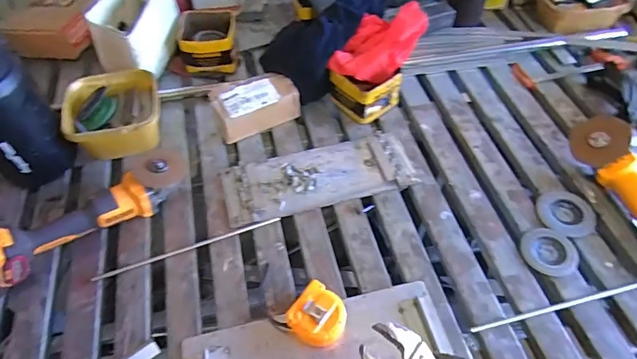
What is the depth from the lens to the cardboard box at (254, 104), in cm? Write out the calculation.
Opposite edges: (217, 117), (297, 88)
True span across the line of sight ≈ 17.4 cm
Span in pixels = √((297 − 217)² + (117 − 88)²) = 85 px
Focal length ≈ 430 px
Distance from the camera = focal length × true span ÷ span in pixels = 430 × 17.4 ÷ 85 = 88.0 cm
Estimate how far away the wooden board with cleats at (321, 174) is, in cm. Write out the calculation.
Opposite edges: (224, 201), (409, 159)
True span across the line of sight ≈ 36.3 cm
Span in pixels = √((409 − 224)² + (201 − 159)²) = 190 px
Distance from the camera = focal length × true span ÷ span in pixels = 430 × 36.3 ÷ 190 = 82.2 cm
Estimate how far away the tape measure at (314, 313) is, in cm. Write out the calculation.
Opposite edges: (294, 301), (342, 335)
True span across the line of sight ≈ 8.8 cm
Span in pixels = √((342 − 294)² + (335 − 301)²) = 59 px
Distance from the camera = focal length × true span ÷ span in pixels = 430 × 8.8 ÷ 59 = 64.1 cm
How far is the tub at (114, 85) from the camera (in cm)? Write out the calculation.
Opposite edges: (60, 114), (160, 114)
True span across the line of sight ≈ 19.7 cm
Span in pixels = 160 − 60 = 100 px
Distance from the camera = focal length × true span ÷ span in pixels = 430 × 19.7 ÷ 100 = 84.7 cm
